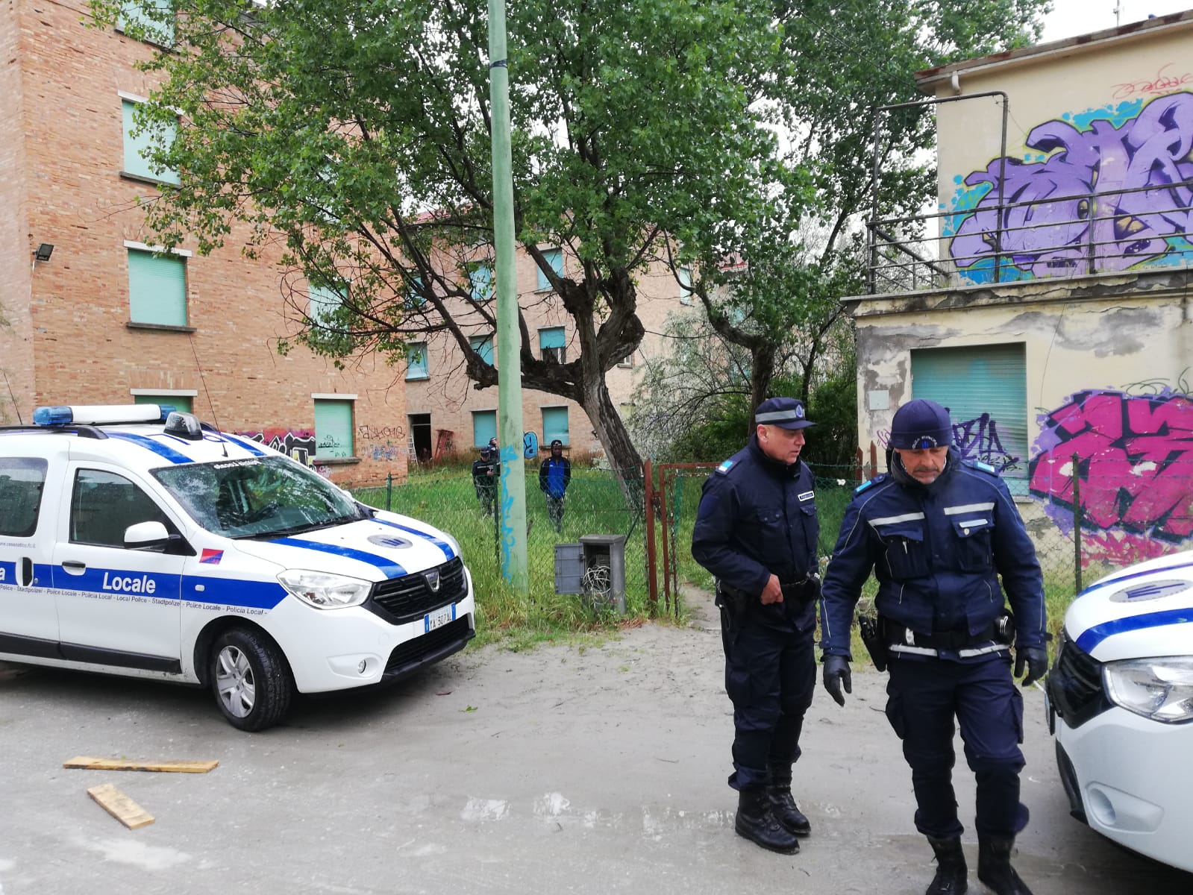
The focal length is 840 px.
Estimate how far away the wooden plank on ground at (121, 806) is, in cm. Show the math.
Opposite edges: (94, 785), (145, 826)
Physical size ≈ 30.2 cm
Size in pixels = √((145 - 94)² + (826 - 785)²) = 65 px
Depth = focal length × physical size / size in pixels = 840 × 30.2 / 65 = 390.3 cm
